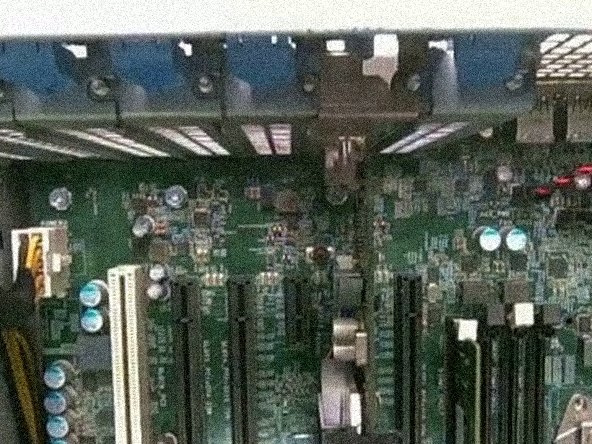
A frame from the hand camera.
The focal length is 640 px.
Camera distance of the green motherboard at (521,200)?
Somewhere near 23.1 cm.

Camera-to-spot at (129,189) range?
Its depth is about 23.2 cm.

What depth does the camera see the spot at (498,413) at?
The spot at (498,413) sits about 23.2 cm away.

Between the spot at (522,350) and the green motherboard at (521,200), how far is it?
5.5 cm

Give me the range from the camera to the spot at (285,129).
Around 14.8 cm.

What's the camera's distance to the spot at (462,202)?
23.2 cm.

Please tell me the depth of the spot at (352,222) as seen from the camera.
Around 23.2 cm.

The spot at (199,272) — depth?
Its depth is about 23.2 cm.

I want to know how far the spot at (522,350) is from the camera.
I'd say 22.9 cm.

